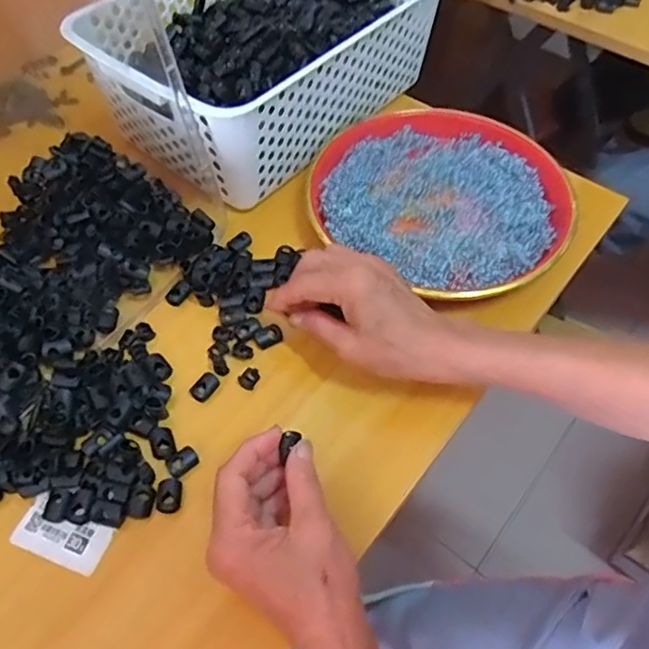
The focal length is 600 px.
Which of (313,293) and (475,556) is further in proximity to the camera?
(475,556)

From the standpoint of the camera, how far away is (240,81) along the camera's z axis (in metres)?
0.496

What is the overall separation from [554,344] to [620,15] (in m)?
0.540

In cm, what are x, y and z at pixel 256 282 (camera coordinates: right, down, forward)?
(-5.3, -3.3, 47.1)

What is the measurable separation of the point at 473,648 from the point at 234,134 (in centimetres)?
42.5

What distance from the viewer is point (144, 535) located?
370 mm

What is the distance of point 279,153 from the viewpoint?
0.499 metres

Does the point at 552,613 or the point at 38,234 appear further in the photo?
the point at 38,234

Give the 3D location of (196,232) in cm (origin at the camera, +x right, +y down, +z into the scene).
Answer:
(-10.3, -7.4, 48.1)

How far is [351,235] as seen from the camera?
49.0cm

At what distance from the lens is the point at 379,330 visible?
37.0 cm

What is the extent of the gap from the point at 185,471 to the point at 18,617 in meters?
0.121

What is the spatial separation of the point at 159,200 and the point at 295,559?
1.032ft

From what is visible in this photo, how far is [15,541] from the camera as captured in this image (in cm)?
36.6

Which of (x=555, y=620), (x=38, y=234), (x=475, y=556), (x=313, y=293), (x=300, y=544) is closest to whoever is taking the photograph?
(x=300, y=544)

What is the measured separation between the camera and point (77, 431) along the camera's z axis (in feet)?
1.317

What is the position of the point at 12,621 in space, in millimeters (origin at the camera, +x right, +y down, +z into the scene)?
(-178, 169, 340)

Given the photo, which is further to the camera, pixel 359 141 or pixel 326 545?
pixel 359 141

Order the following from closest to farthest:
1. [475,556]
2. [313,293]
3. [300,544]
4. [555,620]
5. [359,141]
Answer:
[300,544] → [313,293] → [555,620] → [359,141] → [475,556]

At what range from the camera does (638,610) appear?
40.8 cm

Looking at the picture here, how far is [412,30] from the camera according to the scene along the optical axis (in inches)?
21.79

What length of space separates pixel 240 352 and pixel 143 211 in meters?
0.150

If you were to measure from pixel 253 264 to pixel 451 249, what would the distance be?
0.531 ft
